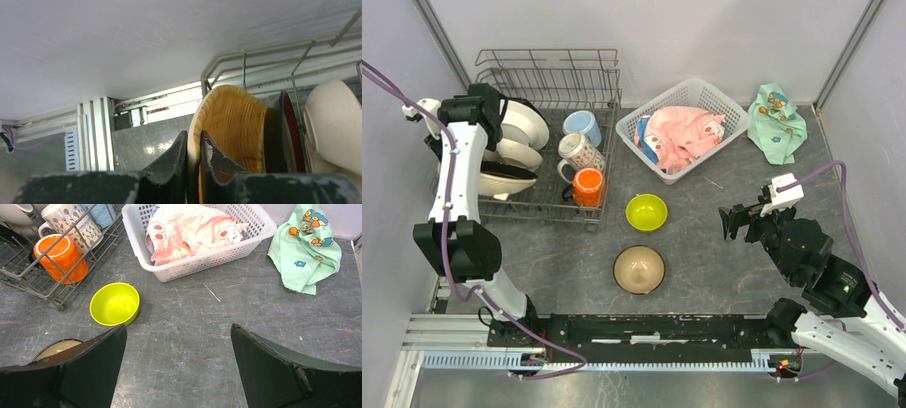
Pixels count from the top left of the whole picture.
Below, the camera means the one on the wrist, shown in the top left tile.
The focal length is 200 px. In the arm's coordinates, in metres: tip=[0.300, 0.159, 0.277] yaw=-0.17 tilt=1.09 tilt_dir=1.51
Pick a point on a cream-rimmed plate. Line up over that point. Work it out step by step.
Cream-rimmed plate: pixel (232, 128)
Where the gripper would land: (220, 144)
Offset right in the picture ≈ 0.027 m
Offset up in the picture ≈ 0.012 m
Picture right, in the arm's axes = (cos(yaw), sin(yaw)) = (cos(-0.17), sin(-0.17)) = (0.986, -0.169)
Picture up, in the arm's axes = (-sin(yaw), cos(yaw)) = (0.169, 0.986)
Move = offset right × picture right + offset up × picture up = 0.027 × (0.986, -0.169) + 0.012 × (0.169, 0.986) = (0.029, 0.007) m
Goal = tip + move = (0.300, 0.159) + (0.029, 0.007) = (0.329, 0.166) m
Distance to move = √(0.029² + 0.007²) = 0.030 m
Lined up before moving (within 0.02 m)? 0.030 ≥ 0.02, so no
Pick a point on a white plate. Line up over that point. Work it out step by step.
White plate: pixel (333, 124)
Where the gripper would land: (220, 144)
Offset right in the picture ≈ 0.122 m
Offset up in the picture ≈ 0.012 m
Picture right, in the arm's axes = (cos(yaw), sin(yaw)) = (cos(-0.17), sin(-0.17)) = (0.986, -0.169)
Picture up, in the arm's axes = (-sin(yaw), cos(yaw)) = (0.169, 0.986)
Move = offset right × picture right + offset up × picture up = 0.122 × (0.986, -0.169) + 0.012 × (0.169, 0.986) = (0.122, -0.009) m
Goal = tip + move = (0.300, 0.159) + (0.122, -0.009) = (0.422, 0.150) m
Distance to move = √(0.122² + (-0.009)²) = 0.122 m
Lined up before moving (within 0.02 m)? 0.122 ≥ 0.02, so no
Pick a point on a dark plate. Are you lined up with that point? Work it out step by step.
Dark plate: pixel (273, 142)
Where the gripper would land: (220, 144)
Offset right in the picture ≈ 0.068 m
Offset up in the picture ≈ -0.004 m
Picture right, in the arm's axes = (cos(yaw), sin(yaw)) = (cos(-0.17), sin(-0.17)) = (0.986, -0.169)
Picture up, in the arm's axes = (-sin(yaw), cos(yaw)) = (0.169, 0.986)
Move = offset right × picture right + offset up × picture up = 0.068 × (0.986, -0.169) + (-0.004) × (0.169, 0.986) = (0.066, -0.015) m
Goal = tip + move = (0.300, 0.159) + (0.066, -0.015) = (0.366, 0.144) m
Distance to move = √(0.066² + (-0.015)²) = 0.068 m
Lined up (within 0.02 m)? 0.068 ≥ 0.02, so no
